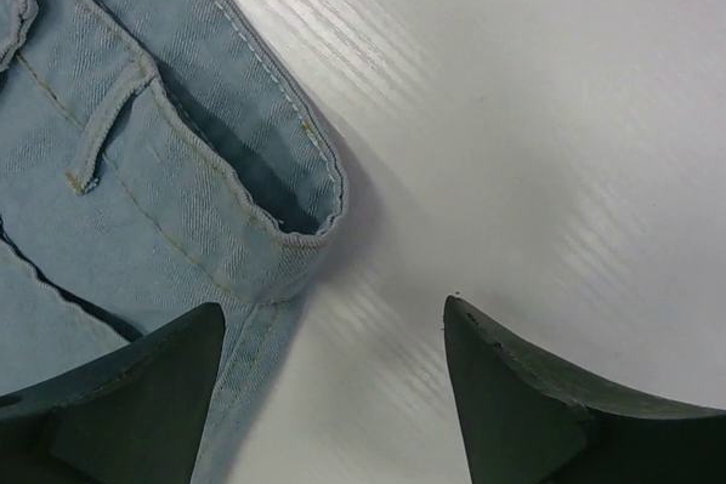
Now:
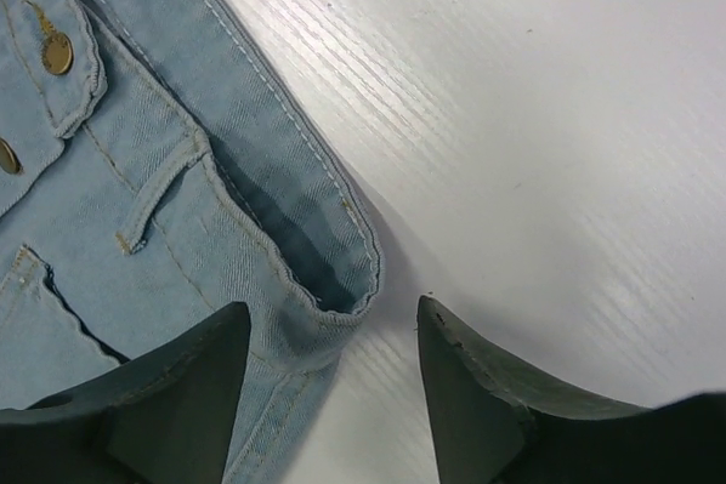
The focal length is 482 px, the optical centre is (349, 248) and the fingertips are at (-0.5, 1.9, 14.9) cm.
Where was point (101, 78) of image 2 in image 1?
out of view
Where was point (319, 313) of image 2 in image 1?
[282, 235]
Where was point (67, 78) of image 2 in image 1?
out of view
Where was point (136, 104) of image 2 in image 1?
[73, 29]
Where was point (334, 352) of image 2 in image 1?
[301, 278]
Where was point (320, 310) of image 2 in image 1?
[282, 231]
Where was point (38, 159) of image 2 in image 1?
out of view
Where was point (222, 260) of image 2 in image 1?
[179, 190]
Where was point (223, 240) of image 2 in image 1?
[179, 169]
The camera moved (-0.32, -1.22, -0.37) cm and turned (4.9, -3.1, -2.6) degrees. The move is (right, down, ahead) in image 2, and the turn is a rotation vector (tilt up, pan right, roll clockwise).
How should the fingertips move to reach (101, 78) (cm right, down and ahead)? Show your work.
Same point in image 1: out of view, so can't triangulate
Depth ≈ 18.4 cm
Right of the camera ≈ -9.6 cm
Down from the camera ≈ -6.6 cm
From the fingertips = (right, down, depth) - fingertips = (-9.6, -6.6, 18.4) - (-0.5, 1.9, 14.9) = (-9.1, -8.5, 3.5) cm
Would closing now pinch that exact spot? no
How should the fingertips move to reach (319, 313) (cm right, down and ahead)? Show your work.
Same point in image 1: (282, 235)
Lens distortion: small
Without the rotation = (282, 235) rotated by (-4.9, 3.1, 2.6) degrees = (308, 274)
Parallax in y = 274 - 313 = -39 px
Pixels from centre = 274 - 248 = 26 px
Depth = (focal length · move down - pixels from centre · move ahead) / parallax = (482 · (-1.22) - 26 · (-0.37)) / (-39) = (-588.04 - (-9.62)) / (-39) = -578.42 / (-39) = 14.8 cm
Right of the camera = (x - centre x) · depth / focal length = (319 - 349) · 14.8 / 482 = -0.9 cm
Down from the camera = (y - centre y) · depth / focal length = (313 - 248) · 14.8 / 482 = 2.0 cm
From the fingertips = (right, down, depth) - fingertips = (-0.9, 2.0, 14.8) - (-0.5, 1.9, 14.9) = (-0.4, 0.1, -0.1) cm
Would closing now pinch that exact spot? yes
